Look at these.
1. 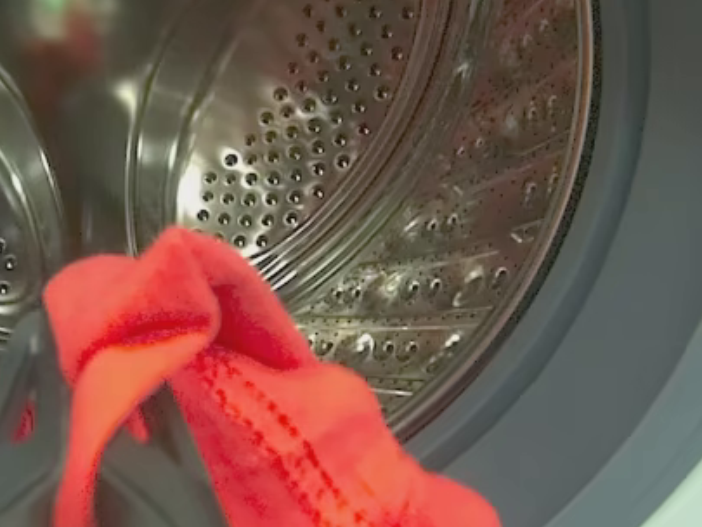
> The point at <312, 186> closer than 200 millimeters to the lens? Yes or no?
no
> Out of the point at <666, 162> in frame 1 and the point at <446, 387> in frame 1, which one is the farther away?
the point at <446, 387> in frame 1
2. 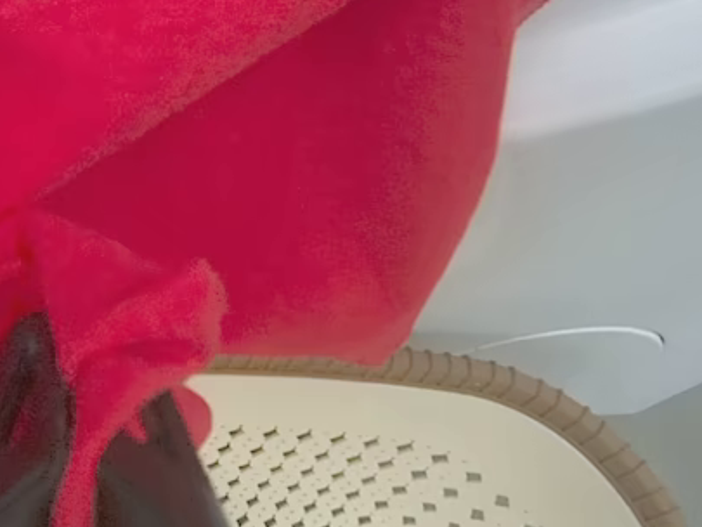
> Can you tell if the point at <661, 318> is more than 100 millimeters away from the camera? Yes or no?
yes
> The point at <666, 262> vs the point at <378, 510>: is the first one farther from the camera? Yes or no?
no
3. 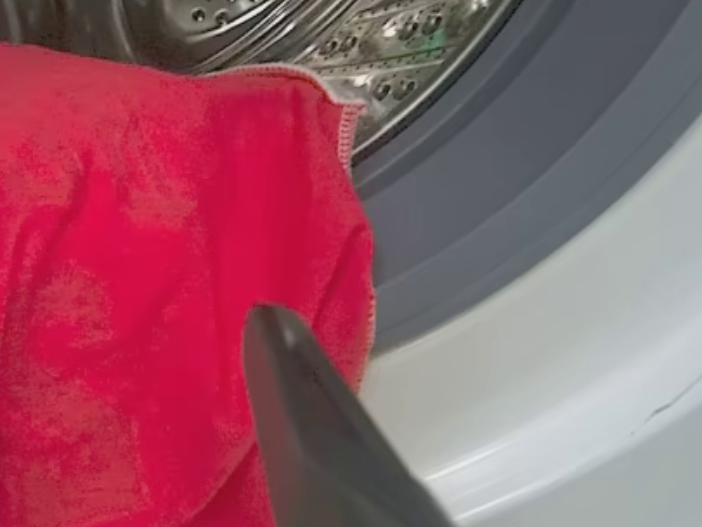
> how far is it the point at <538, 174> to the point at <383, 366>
roughly 74 millimeters
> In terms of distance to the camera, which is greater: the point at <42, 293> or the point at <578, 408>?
the point at <578, 408>
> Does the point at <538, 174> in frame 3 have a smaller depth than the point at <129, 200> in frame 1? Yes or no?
yes
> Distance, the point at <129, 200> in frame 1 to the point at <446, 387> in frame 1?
roughly 269 millimeters
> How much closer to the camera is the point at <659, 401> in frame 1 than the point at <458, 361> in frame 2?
41 millimeters
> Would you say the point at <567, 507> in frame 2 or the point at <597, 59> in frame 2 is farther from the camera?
the point at <567, 507> in frame 2
